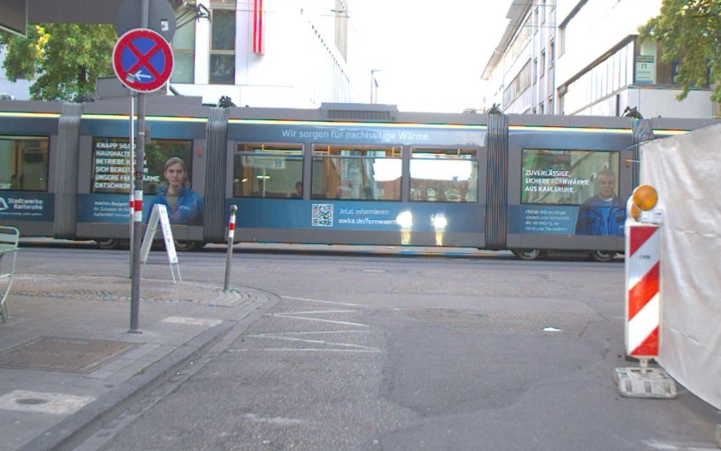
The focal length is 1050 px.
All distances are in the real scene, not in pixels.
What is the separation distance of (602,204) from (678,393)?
16606 millimetres

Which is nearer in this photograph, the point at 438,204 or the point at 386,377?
the point at 386,377

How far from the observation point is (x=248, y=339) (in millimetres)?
11356

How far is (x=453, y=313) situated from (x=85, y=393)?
6.51 metres

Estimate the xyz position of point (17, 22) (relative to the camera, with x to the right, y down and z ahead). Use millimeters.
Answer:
(-3941, -2241, 12339)

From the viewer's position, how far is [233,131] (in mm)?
24836

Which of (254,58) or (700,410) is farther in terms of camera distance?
(254,58)

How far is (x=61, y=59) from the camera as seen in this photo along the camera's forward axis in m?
29.9

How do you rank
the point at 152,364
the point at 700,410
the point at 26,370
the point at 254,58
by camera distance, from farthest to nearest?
the point at 254,58 > the point at 152,364 > the point at 26,370 > the point at 700,410

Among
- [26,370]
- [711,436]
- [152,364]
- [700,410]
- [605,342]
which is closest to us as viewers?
[711,436]

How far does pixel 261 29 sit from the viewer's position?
34312mm

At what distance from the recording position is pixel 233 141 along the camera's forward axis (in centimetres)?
2475

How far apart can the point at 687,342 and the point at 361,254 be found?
1913cm

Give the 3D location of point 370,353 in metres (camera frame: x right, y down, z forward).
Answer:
(0.11, 1.19, 10.33)

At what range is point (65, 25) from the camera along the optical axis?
48.0 ft

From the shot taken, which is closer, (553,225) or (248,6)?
(553,225)

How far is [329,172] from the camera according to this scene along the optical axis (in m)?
24.6

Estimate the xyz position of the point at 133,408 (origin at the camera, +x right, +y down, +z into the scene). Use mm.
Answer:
(-1620, 1247, 7705)

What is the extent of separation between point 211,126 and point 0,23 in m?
13.0

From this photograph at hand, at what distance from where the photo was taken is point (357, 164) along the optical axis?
2444cm

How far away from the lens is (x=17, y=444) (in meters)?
6.36

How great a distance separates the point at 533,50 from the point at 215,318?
185 ft

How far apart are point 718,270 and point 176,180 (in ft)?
62.4
